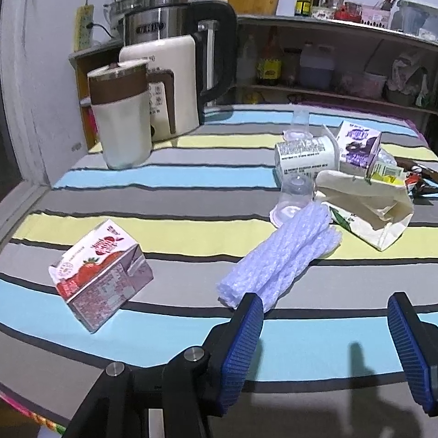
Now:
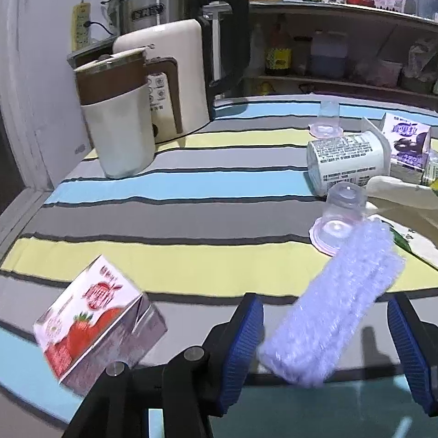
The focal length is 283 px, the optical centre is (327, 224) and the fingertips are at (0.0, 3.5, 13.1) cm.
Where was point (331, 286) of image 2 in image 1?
[273, 246]
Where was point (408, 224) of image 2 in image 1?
[351, 210]
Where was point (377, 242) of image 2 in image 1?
[316, 218]
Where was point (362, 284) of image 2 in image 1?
[299, 247]
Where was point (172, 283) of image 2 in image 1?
[160, 246]
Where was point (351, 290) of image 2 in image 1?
[289, 248]
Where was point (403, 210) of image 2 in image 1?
[347, 198]
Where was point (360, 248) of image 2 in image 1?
[300, 221]
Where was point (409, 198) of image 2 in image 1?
[349, 187]
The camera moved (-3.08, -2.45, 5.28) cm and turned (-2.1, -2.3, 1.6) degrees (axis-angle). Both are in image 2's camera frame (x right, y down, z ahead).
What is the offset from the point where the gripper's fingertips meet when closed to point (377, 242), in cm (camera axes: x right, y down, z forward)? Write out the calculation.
Same point in image 1: (316, 218)
Lens distortion: small
With the camera's turn undone = (316, 218) rotated by (2.1, 2.3, -1.6) degrees = (327, 208)
Disparity in x = 327 − 377 = -50 px
Pixels from centre = 327 − 327 = 0 px
Depth = (focal length × move right − pixels from centre × move ahead) / disparity = (283 × (-3.08) − 0 × 5.28) / (-50) = (-871.64 − 0) / (-50) = -871.64 / (-50) = 17.4 cm
Right of the camera = (x − centre x) × depth / focal length = (377 − 327) × 17.4 / 283 = 3.1 cm
Down from the camera = (y − centre y) × depth / focal length = (242 − 224) × 17.4 / 283 = 1.1 cm
From the fingertips = (right, down, depth) − fingertips = (3.1, 1.1, 17.4) − (0.0, 3.5, 13.1) = (3.1, -2.4, 4.3) cm
Would the fingertips close on that exact spot? no
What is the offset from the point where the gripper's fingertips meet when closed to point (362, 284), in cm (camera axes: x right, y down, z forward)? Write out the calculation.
Same point in image 1: (299, 247)
Lens distortion: small
With the camera's turn undone = (299, 247) rotated by (2.1, 2.3, -1.6) degrees = (311, 237)
Disparity in x = 311 − 362 = -51 px
Pixels from centre = 311 − 327 = -16 px
Depth = (focal length × move right − pixels from centre × move ahead) / disparity = (283 × (-3.08) − (-16) × 5.28) / (-51) = (-871.64 − (-84.48)) / (-51) = -787.16 / (-51) = 15.4 cm
Right of the camera = (x − centre x) × depth / focal length = (362 − 327) × 15.4 / 283 = 1.9 cm
Down from the camera = (y − centre y) × depth / focal length = (284 − 224) × 15.4 / 283 = 3.3 cm
From the fingertips = (right, down, depth) − fingertips = (1.9, 3.3, 15.4) − (0.0, 3.5, 13.1) = (1.9, -0.2, 2.3) cm
Would the fingertips close on that exact spot? no
